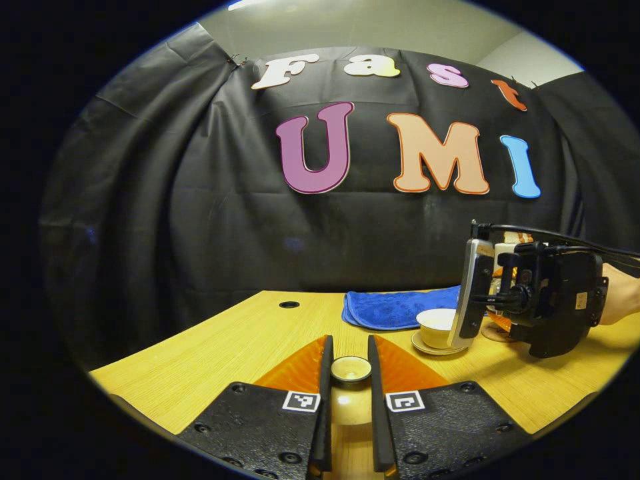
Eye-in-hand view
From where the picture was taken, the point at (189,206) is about 59.2 centimetres away.
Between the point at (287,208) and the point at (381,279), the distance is 38.6 centimetres.
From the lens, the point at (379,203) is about 59.9 centimetres away.
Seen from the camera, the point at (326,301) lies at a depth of 56.6 centimetres.
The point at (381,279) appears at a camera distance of 62.3 centimetres.
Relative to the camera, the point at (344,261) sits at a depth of 63.7 centimetres.
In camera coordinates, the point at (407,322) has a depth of 33.6 centimetres.
